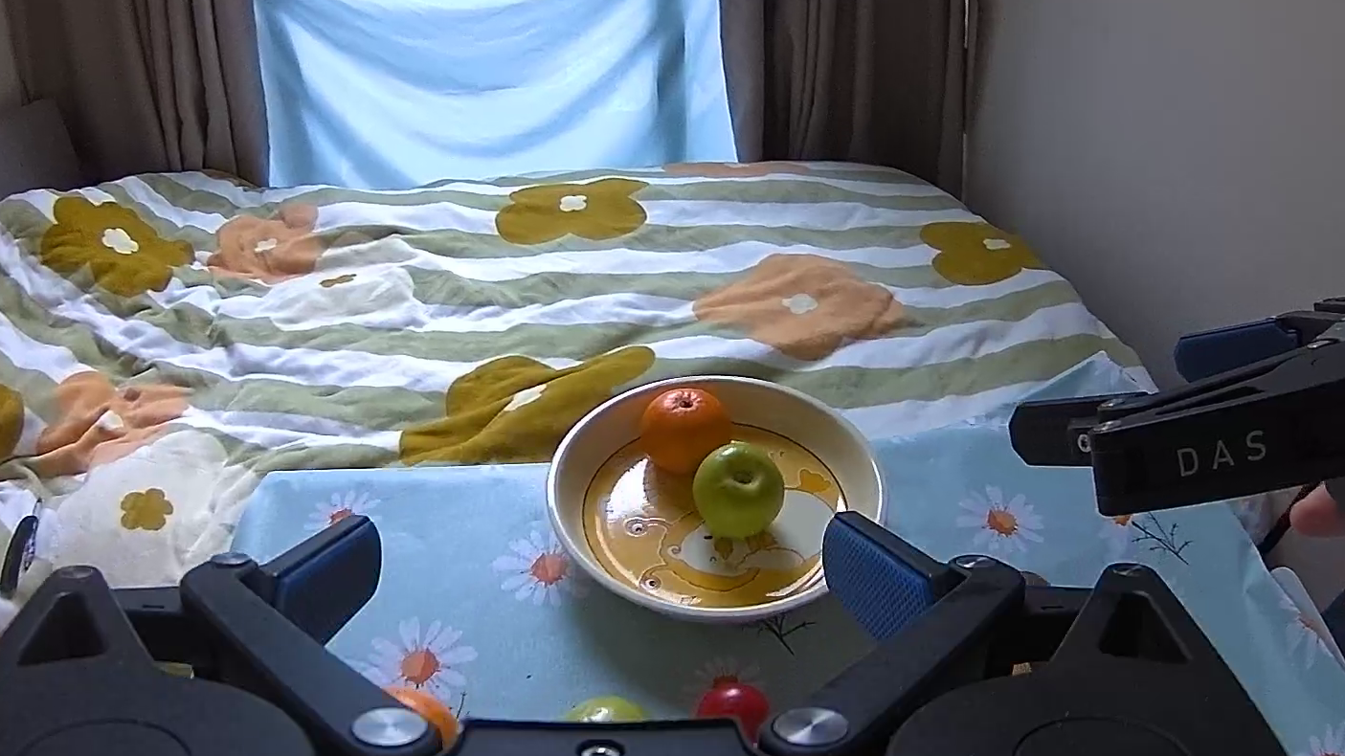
1. will need to grip the green fruit near 736,484, how wide is it
No need to be exact.
5 cm
2. Find the real distance, not the image one, between the light blue daisy-print cloth near 481,614 and the green fruit near 736,484. No need to be exact.
16 cm
3. Quick one: depth of the light blue daisy-print cloth near 481,614? No need to be exact.
38 cm
